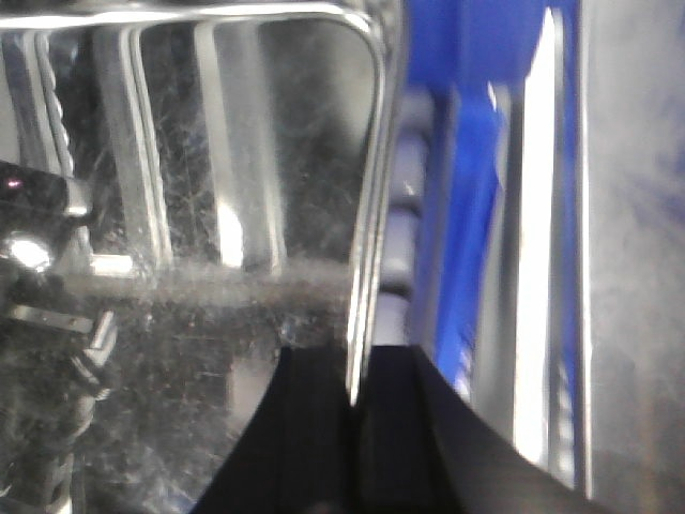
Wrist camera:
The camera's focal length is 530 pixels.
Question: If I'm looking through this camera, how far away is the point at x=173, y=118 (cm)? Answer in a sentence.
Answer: The camera is separated from the point at x=173, y=118 by 21.1 cm.

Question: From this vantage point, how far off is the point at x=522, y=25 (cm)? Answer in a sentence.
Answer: Seen from the camera, the point at x=522, y=25 lies at a depth of 22.8 cm.

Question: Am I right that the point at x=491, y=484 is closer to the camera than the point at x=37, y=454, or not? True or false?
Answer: True.

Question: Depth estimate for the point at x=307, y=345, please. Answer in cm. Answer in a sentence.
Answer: The z-distance from the camera to the point at x=307, y=345 is 18.0 cm.

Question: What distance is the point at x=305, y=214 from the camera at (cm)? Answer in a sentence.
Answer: From the viewpoint of this photo, the point at x=305, y=214 is 18.9 cm away.

